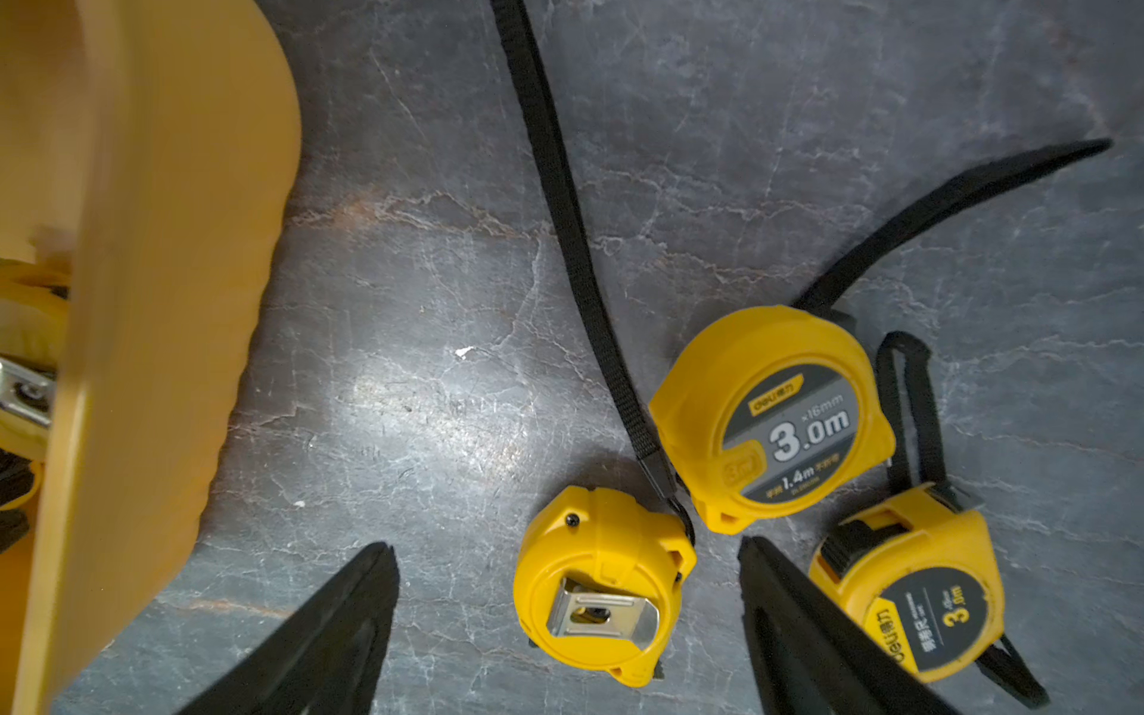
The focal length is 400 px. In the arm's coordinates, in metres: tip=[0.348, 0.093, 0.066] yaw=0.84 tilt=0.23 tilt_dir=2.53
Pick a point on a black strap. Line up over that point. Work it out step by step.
Black strap: at (522, 53)
Going straight down, the gripper lands at: (570, 451)
Error right in the picture ≈ -0.015 m
Error up in the picture ≈ 0.121 m
Picture right, in the arm's axes = (cos(yaw), sin(yaw)) = (cos(0.84), sin(0.84)) = (0.667, 0.745)
Picture up, in the arm's axes = (-sin(yaw), cos(yaw)) = (-0.745, 0.667)
Move = error right × picture right + error up × picture up = -0.015 × (0.667, 0.745) + 0.121 × (-0.745, 0.667) = (-0.100, 0.070) m
Goal = tip + move = (0.348, 0.093) + (-0.100, 0.070) = (0.248, 0.163) m
Length of the move = √((-0.100)² + 0.070²) = 0.122 m
Lined up already (within 0.02 m)? 0.122 ≥ 0.02, so no
